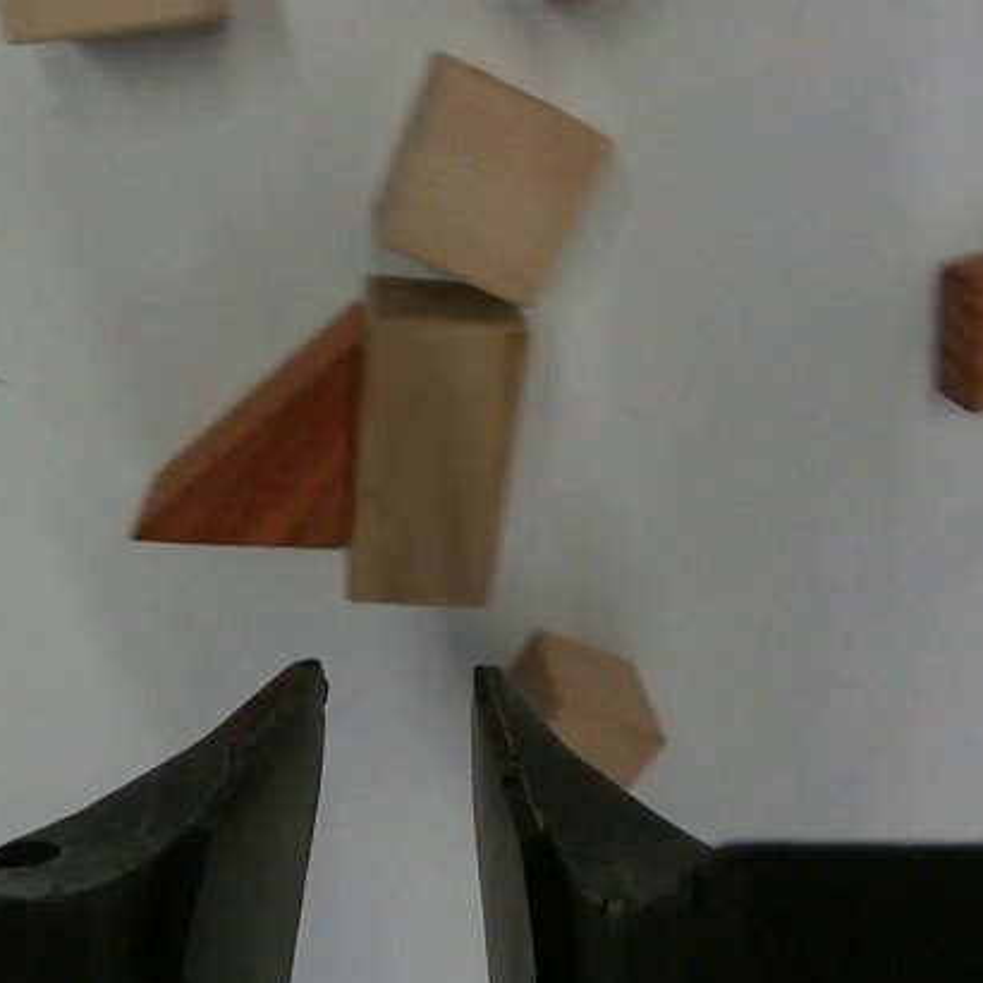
Rebuilding this photo as paper cutout layers, should the small tan cube at (591, 694) be placed in front of the block at (496, 173)? no
If a photographer sorted just the block at (496, 173) and the small tan cube at (591, 694) into near and far layers, would the small tan cube at (591, 694) go in the background or the foreground? the background
